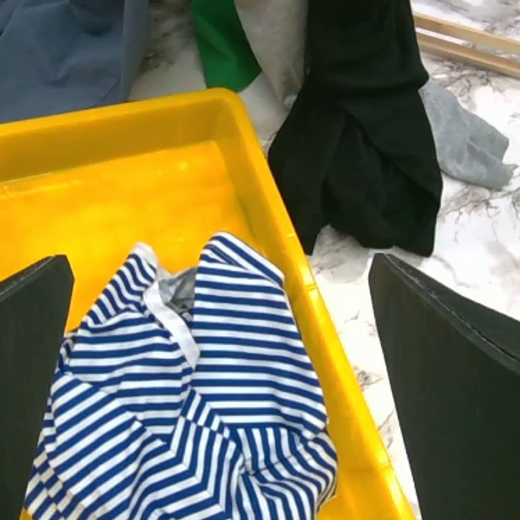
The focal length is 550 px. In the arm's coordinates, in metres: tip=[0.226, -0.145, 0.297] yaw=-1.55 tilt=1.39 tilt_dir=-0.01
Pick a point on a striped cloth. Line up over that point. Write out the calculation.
Striped cloth: at (178, 421)
Spot straight below the gripper: (166, 400)
Gap right in the image ≈ 0.010 m
Gap up in the image ≈ -0.010 m
Image right, in the arm's axes = (cos(yaw), sin(yaw)) = (cos(-1.55), sin(-1.55)) = (0.021, -1.000)
Image up, in the arm's axes = (-sin(yaw), cos(yaw)) = (1.000, 0.021)
Move = gap right × image right + gap up × image up = 0.010 × (0.021, -1.000) + (-0.010) × (1.000, 0.021) = (-0.010, -0.010) m
New position = tip + move = (0.226, -0.145) + (-0.010, -0.010) = (0.216, -0.155) m
Length of the move = √((-0.010)² + (-0.010)²) = 0.014 m
Lined up already (within 0.02 m)? 0.014 < 0.02, so yes
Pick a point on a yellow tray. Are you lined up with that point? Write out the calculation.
Yellow tray: at (167, 171)
Spot straight below the gripper: (166, 400)
Gap right in the image ≈ -0.008 m
Gap up in the image ≈ 0.202 m
Image right, in the arm's axes = (cos(yaw), sin(yaw)) = (cos(-1.55), sin(-1.55)) = (0.021, -1.000)
Image up, in the arm's axes = (-sin(yaw), cos(yaw)) = (1.000, 0.021)
Move = gap right × image right + gap up × image up = -0.008 × (0.021, -1.000) + 0.202 × (1.000, 0.021) = (0.202, 0.012) m
New position = tip + move = (0.226, -0.145) + (0.202, 0.012) = (0.428, -0.133) m
Length of the move = √(0.202² + 0.012²) = 0.202 m
Lined up (within 0.02 m)? 0.202 ≥ 0.02, so no
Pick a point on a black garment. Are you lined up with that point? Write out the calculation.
Black garment: at (355, 170)
Spot straight below the gripper: (166, 400)
Gap right in the image ≈ 0.146 m
Gap up in the image ≈ 0.188 m
Image right, in the arm's axes = (cos(yaw), sin(yaw)) = (cos(-1.55), sin(-1.55)) = (0.021, -1.000)
Image up, in the arm's axes = (-sin(yaw), cos(yaw)) = (1.000, 0.021)
Move = gap right × image right + gap up × image up = 0.146 × (0.021, -1.000) + 0.188 × (1.000, 0.021) = (0.191, -0.142) m
New position = tip + move = (0.226, -0.145) + (0.191, -0.142) = (0.417, -0.287) m
Length of the move = √(0.191² + (-0.142)²) = 0.238 m
Lined up (within 0.02 m)? 0.238 ≥ 0.02, so no
